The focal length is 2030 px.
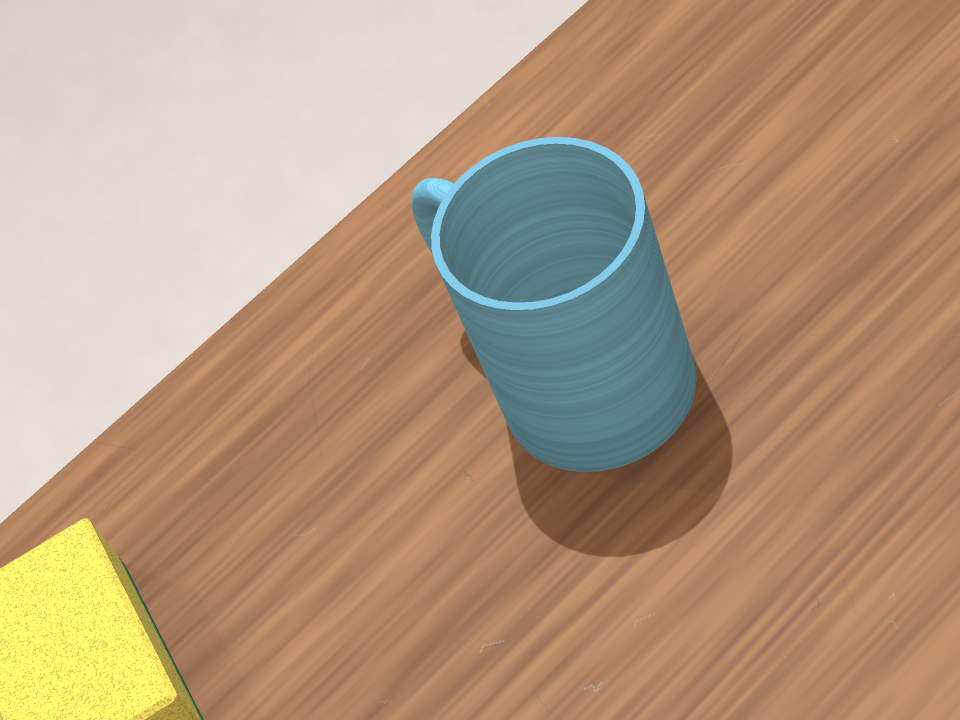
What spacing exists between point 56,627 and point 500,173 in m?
0.222

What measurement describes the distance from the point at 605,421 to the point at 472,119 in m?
0.193

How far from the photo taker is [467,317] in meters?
0.680

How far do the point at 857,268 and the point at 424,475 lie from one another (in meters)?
0.179

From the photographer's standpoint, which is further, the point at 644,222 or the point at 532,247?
the point at 532,247

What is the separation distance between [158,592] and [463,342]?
150mm

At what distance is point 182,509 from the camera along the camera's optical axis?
2.533 ft

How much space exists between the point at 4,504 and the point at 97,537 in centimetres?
115.8

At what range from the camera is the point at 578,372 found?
2.244 ft

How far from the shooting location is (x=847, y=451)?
28.02 inches

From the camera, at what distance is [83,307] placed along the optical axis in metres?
1.966

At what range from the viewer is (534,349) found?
67.4cm

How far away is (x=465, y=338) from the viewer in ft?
2.574

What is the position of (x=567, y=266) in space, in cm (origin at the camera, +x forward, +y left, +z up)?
(75.0, -3.2, 3.5)

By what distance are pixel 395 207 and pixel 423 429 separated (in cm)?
11.3

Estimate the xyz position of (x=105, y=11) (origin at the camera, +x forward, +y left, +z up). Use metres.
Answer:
(2.211, 0.409, 0.380)

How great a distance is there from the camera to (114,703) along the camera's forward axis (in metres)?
0.687

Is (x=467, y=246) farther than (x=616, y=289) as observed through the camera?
Yes

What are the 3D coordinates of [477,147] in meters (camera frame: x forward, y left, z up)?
(0.841, 0.001, 0.088)

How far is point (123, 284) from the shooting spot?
6.463 feet

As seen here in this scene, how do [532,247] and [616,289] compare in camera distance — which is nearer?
[616,289]
